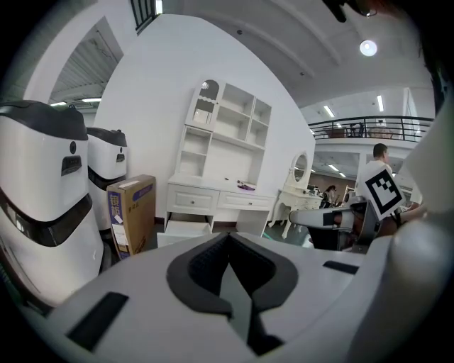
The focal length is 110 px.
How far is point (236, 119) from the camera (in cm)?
127.3
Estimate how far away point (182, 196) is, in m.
0.732
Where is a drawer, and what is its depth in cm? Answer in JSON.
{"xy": [183, 199], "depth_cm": 73.9}
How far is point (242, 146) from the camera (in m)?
1.420
